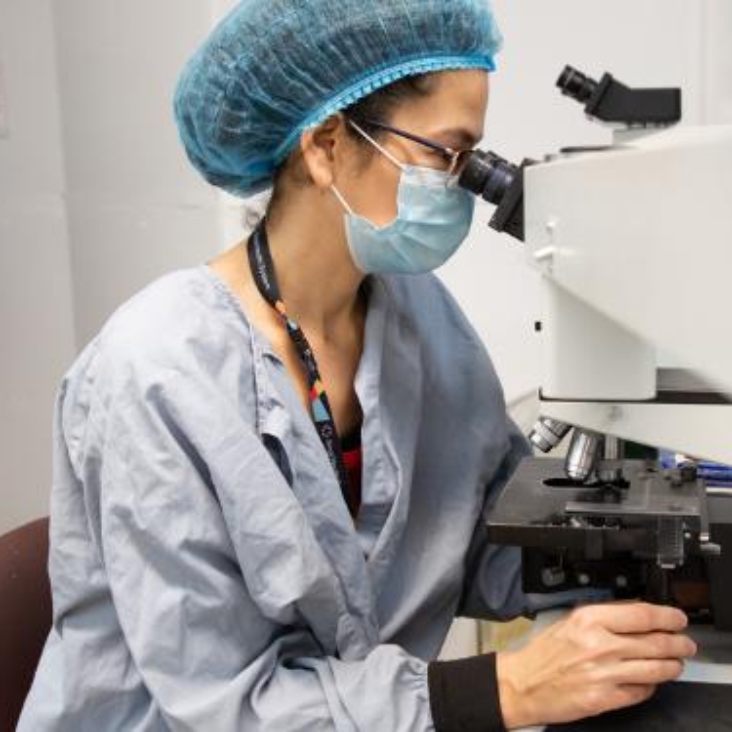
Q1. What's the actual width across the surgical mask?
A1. 6.7 in

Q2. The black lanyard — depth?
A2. 42.7 in

